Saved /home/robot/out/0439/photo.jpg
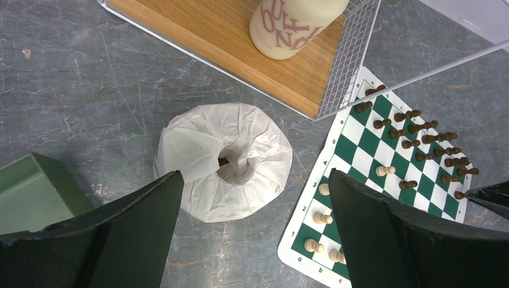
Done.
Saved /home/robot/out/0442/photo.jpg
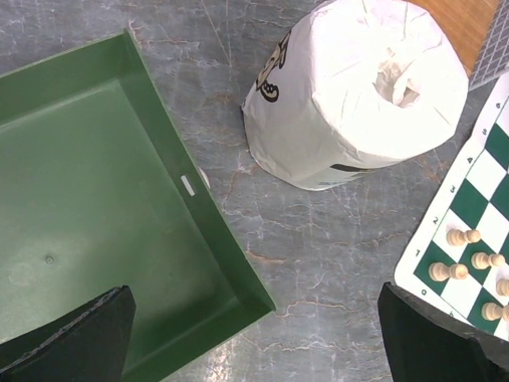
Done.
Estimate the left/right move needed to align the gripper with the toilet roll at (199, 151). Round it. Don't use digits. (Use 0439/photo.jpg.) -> Two inches left
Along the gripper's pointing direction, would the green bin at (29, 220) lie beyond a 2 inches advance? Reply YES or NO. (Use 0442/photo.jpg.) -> YES
